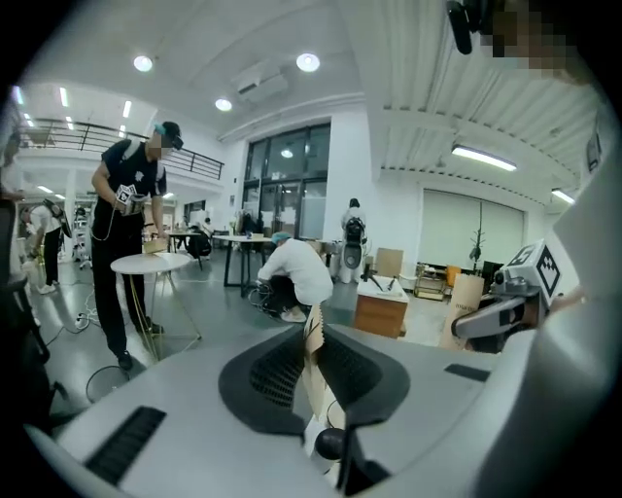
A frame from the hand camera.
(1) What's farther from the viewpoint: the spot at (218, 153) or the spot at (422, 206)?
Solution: My answer is the spot at (218, 153).
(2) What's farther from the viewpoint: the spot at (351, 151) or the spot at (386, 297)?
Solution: My answer is the spot at (351, 151).
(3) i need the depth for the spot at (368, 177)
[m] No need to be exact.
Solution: It's 3.2 m away.
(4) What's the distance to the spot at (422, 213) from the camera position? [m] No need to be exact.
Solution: 2.9 m.
